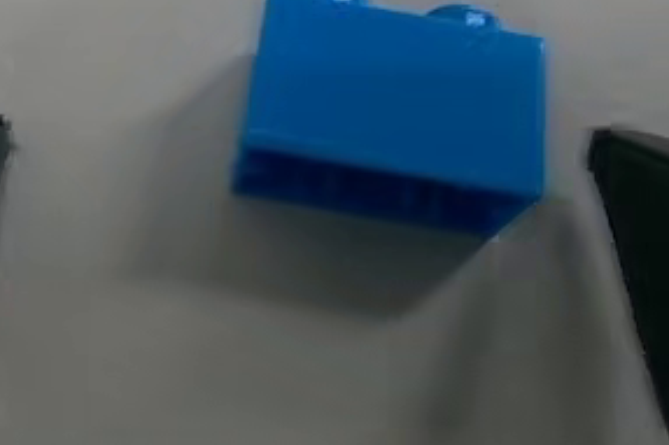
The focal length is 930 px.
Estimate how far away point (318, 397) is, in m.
0.097
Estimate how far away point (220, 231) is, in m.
0.105
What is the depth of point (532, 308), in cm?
10.2
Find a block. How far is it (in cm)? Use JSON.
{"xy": [395, 112], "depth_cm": 9.4}
